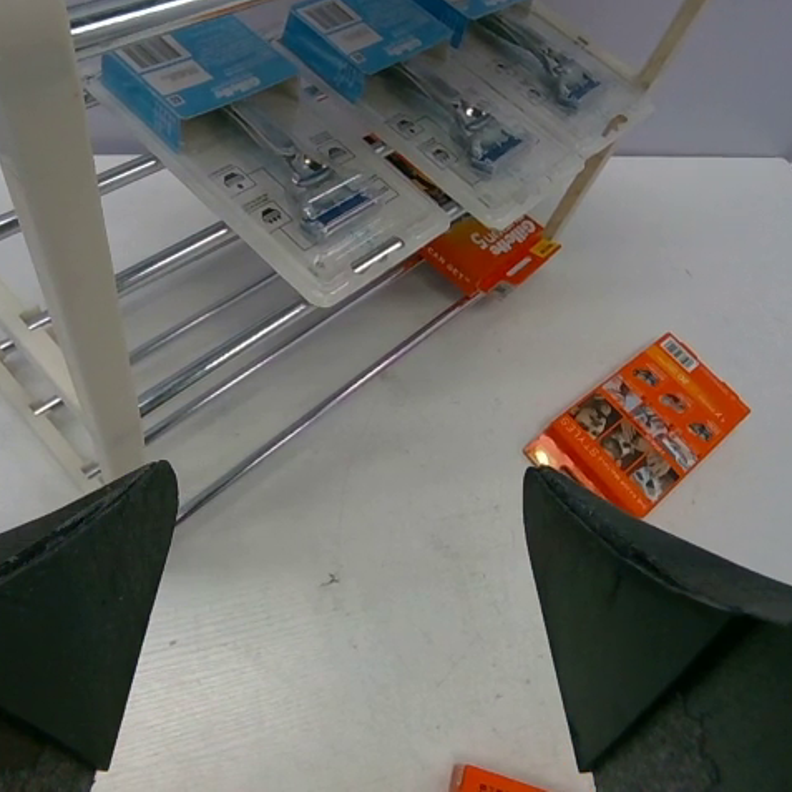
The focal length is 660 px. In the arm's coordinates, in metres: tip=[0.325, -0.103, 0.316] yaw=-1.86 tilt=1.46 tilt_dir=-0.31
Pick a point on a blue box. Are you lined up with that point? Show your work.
Blue box: at (175, 77)
Where the gripper would land, going straight down: (260, 685)
Offset right in the picture: about -0.086 m
Offset up in the picture: about 0.251 m
Picture right, in the arm's axes = (cos(yaw), sin(yaw)) = (cos(-1.86), sin(-1.86)) = (-0.285, -0.958)
Picture up, in the arm's axes = (-sin(yaw), cos(yaw)) = (0.958, -0.285)
Move = offset right * picture right + offset up * picture up = -0.086 * (-0.285, -0.958) + 0.251 * (0.958, -0.285) = (0.265, 0.011) m
Goal = tip + move = (0.325, -0.103) + (0.265, 0.011) = (0.590, -0.092) m
Length of the move = sqrt(0.265^2 + 0.011^2) = 0.265 m
Lined up (within 0.02 m)? 0.265 >= 0.02, so no
